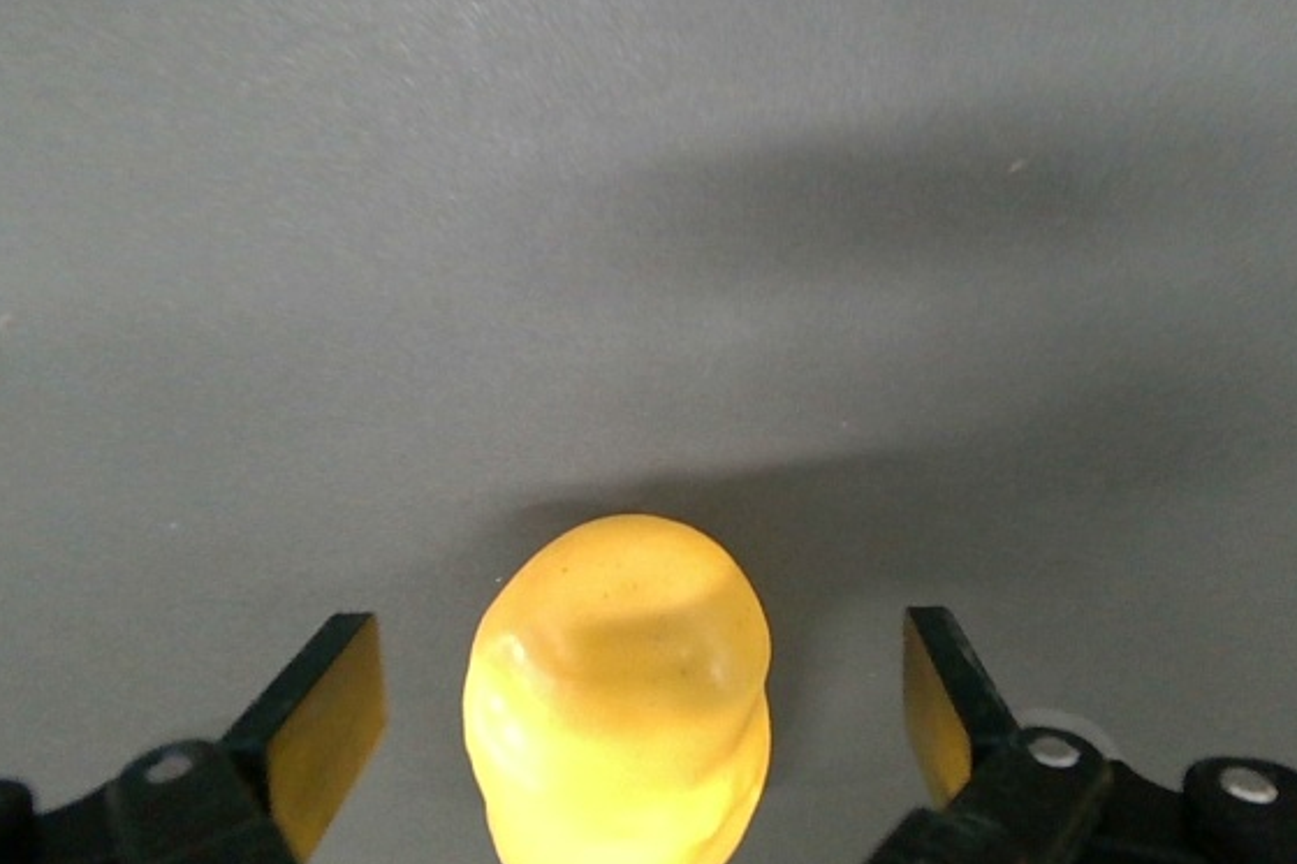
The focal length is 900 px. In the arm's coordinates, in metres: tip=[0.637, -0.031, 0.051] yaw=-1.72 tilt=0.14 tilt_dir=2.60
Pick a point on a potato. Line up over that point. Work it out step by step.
Potato: pixel (624, 691)
Going straight down, the gripper lands at: (651, 640)
Error right in the picture ≈ -0.005 m
Error up in the picture ≈ -0.009 m
Picture right, in the arm's axes = (cos(yaw), sin(yaw)) = (cos(-1.72), sin(-1.72)) = (-0.149, -0.989)
Picture up, in the arm's axes = (-sin(yaw), cos(yaw)) = (0.989, -0.149)
Move = error right * picture right + error up * picture up = -0.005 * (-0.149, -0.989) + (-0.009) * (0.989, -0.149) = (-0.008, 0.006) m
Target = tip + move = (0.637, -0.031) + (-0.008, 0.006) = (0.629, -0.025) m
Distance to move = sqrt((-0.008)^2 + 0.006^2) = 0.010 m
Lined up before moving (within 0.02 m)? 0.010 < 0.02, so yes
